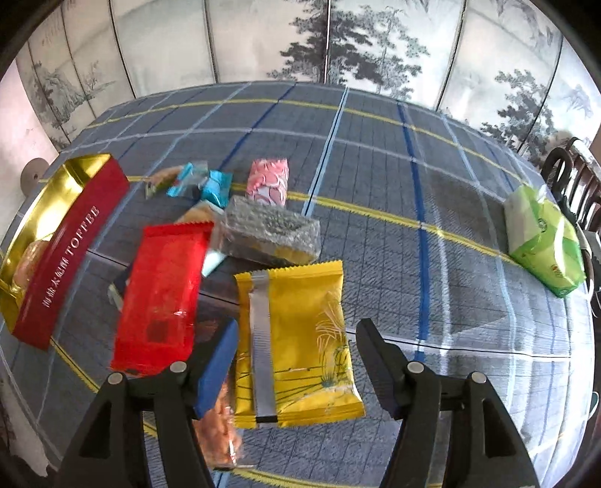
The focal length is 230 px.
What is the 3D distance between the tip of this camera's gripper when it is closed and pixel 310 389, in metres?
0.04

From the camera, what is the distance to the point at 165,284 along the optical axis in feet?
0.41

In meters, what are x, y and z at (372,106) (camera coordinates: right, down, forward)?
(0.132, -0.263, 0.318)

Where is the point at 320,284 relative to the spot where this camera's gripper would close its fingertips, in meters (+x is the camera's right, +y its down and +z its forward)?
(0.014, -0.022, 0.010)

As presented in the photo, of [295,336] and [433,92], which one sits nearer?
[295,336]

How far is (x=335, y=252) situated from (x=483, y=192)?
24.1 centimetres

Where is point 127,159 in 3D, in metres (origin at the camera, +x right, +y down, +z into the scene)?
(-0.250, -0.148, 0.251)

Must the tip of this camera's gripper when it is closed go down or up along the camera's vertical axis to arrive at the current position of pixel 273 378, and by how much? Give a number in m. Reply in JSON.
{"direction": "down", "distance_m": 0.028}

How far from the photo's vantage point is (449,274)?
0.16 meters

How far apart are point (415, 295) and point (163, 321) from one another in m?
0.17

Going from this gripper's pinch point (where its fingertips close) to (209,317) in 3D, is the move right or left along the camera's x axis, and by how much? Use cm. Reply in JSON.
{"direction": "left", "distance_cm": 6.1}

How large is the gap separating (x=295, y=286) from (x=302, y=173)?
0.421ft

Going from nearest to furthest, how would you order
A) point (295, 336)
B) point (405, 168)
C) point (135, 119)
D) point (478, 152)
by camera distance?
point (295, 336) < point (405, 168) < point (478, 152) < point (135, 119)

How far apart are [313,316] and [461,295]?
0.419 ft

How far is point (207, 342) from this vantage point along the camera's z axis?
0.09 metres

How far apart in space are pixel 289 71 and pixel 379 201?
33.24 inches

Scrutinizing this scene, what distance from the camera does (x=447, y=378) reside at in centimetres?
6.6

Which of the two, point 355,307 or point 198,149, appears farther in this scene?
point 198,149

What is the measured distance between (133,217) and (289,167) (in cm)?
17.2

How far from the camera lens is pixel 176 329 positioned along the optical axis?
0.365 feet

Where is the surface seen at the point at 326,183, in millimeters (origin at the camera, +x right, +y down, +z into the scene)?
(29, -72, 210)

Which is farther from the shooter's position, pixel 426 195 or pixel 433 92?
pixel 433 92

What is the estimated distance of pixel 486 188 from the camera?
226mm

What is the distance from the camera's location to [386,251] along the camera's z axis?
0.17 m

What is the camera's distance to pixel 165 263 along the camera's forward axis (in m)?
0.13

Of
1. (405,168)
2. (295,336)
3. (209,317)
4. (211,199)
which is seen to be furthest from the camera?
(405,168)

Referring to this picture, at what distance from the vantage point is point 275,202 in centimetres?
17.9
